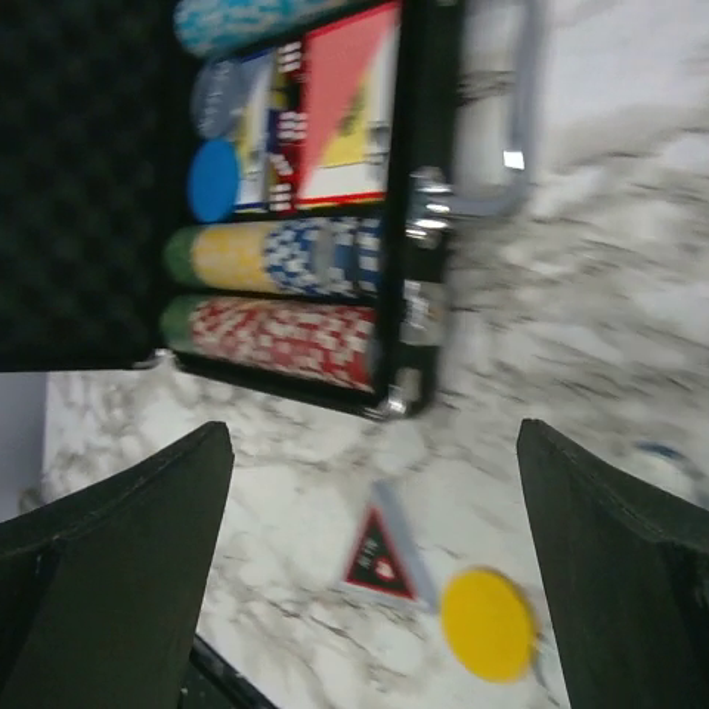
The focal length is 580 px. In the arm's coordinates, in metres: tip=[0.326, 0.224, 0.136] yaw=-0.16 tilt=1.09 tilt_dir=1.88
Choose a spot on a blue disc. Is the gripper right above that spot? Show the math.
Blue disc: pixel (214, 166)
Spot straight below the gripper: (577, 412)
Offset right in the picture ≈ -0.211 m
Offset up in the picture ≈ 0.148 m
Picture right, in the arm's axes = (cos(yaw), sin(yaw)) = (cos(-0.16), sin(-0.16)) = (0.987, -0.159)
Picture up, in the arm's axes = (-sin(yaw), cos(yaw)) = (0.159, 0.987)
Move = offset right × picture right + offset up × picture up = -0.211 × (0.987, -0.159) + 0.148 × (0.159, 0.987) = (-0.185, 0.180) m
Target = tip + move = (0.326, 0.224) + (-0.185, 0.180) = (0.141, 0.404) m
Distance to move = √((-0.185)² + 0.180²) = 0.258 m
Lined up (within 0.02 m)? 0.258 ≥ 0.02, so no
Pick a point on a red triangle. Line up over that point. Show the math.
Red triangle: pixel (343, 48)
Spot straight below the gripper: (577, 412)
Offset right in the picture ≈ -0.100 m
Offset up in the picture ≈ 0.179 m
Picture right, in the arm's axes = (cos(yaw), sin(yaw)) = (cos(-0.16), sin(-0.16)) = (0.987, -0.159)
Picture up, in the arm's axes = (-sin(yaw), cos(yaw)) = (0.159, 0.987)
Move = offset right × picture right + offset up × picture up = -0.100 × (0.987, -0.159) + 0.179 × (0.159, 0.987) = (-0.070, 0.193) m
Target = tip + move = (0.326, 0.224) + (-0.070, 0.193) = (0.256, 0.417) m
Distance to move = √((-0.070)² + 0.193²) = 0.205 m
Lined up before the move (within 0.02 m)? 0.205 ≥ 0.02, so no
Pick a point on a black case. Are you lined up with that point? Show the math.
Black case: pixel (64, 141)
Spot straight below the gripper: (577, 412)
Offset right in the picture ≈ -0.267 m
Offset up in the picture ≈ 0.160 m
Picture right, in the arm's axes = (cos(yaw), sin(yaw)) = (cos(-0.16), sin(-0.16)) = (0.987, -0.159)
Picture up, in the arm's axes = (-sin(yaw), cos(yaw)) = (0.159, 0.987)
Move = offset right × picture right + offset up × picture up = -0.267 × (0.987, -0.159) + 0.160 × (0.159, 0.987) = (-0.238, 0.200) m
Target = tip + move = (0.326, 0.224) + (-0.238, 0.200) = (0.088, 0.424) m
Distance to move = √((-0.238)² + 0.200²) = 0.311 m
Lined up (within 0.02 m)? 0.311 ≥ 0.02, so no
